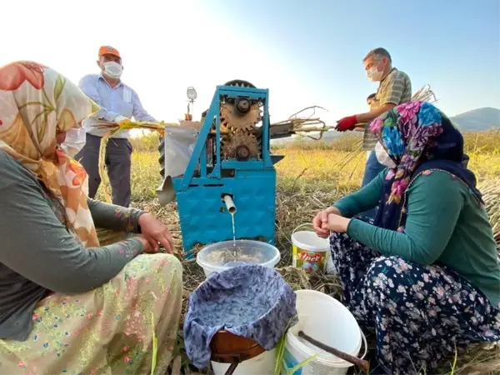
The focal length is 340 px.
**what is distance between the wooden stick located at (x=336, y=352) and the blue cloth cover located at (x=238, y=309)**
37 cm.

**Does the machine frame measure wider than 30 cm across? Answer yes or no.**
Yes.

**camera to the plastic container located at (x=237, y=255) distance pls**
206 cm.

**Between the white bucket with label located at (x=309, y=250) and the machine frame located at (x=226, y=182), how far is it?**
63 cm.

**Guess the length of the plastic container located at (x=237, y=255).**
48 cm.

